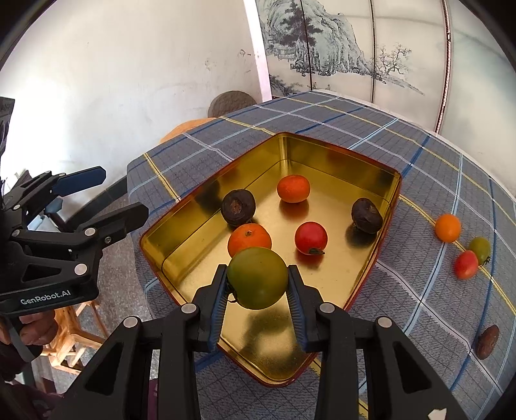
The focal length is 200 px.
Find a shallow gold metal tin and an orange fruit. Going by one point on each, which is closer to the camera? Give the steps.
Shallow gold metal tin: pixel (185, 245), depth ≈ 21.8 cm
Orange fruit: pixel (248, 235), depth ≈ 17.6 cm
Depths: 17.6 < 21.8
Closer to the camera: orange fruit
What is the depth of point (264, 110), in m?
0.479
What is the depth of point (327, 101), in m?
0.490
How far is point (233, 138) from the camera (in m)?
0.380
